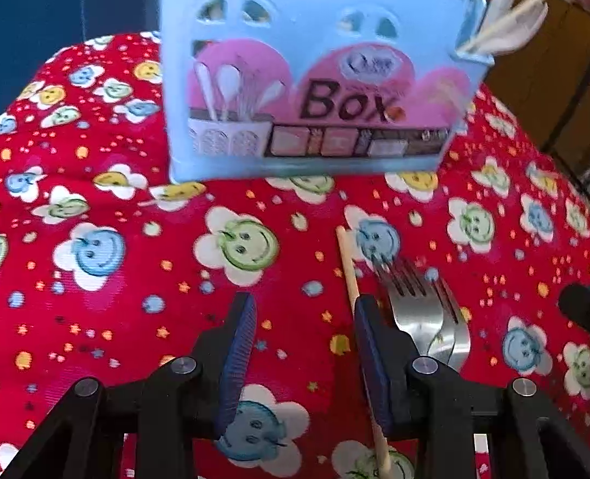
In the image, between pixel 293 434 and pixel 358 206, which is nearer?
pixel 293 434

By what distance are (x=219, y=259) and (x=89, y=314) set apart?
69mm

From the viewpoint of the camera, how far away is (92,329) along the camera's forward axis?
0.427 feet

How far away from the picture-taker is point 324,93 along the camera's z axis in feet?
0.501

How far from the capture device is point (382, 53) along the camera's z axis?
139 mm

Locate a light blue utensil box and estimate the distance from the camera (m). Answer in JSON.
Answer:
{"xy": [315, 61], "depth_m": 0.138}

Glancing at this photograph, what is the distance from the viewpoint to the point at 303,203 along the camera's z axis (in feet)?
0.584

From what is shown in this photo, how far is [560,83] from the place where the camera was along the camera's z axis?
0.644 m

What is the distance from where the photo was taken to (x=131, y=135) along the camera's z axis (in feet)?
0.721

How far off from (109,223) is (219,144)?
0.073m

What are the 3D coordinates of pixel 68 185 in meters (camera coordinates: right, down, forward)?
(-0.147, -0.032, 0.180)

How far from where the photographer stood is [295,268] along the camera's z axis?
0.530 ft

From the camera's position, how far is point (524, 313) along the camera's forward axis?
0.164 m

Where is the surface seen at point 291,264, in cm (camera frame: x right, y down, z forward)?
(-0.2, 1.2, 16.2)

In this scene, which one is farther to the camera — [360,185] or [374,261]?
[360,185]

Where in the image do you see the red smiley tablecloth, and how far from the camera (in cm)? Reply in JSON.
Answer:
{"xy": [71, 278], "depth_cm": 13.4}

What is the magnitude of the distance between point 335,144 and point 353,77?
45 mm

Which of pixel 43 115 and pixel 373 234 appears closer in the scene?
pixel 373 234

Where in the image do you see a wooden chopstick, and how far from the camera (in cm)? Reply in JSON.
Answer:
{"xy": [350, 278], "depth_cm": 16.0}

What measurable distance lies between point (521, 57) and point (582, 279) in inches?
40.90
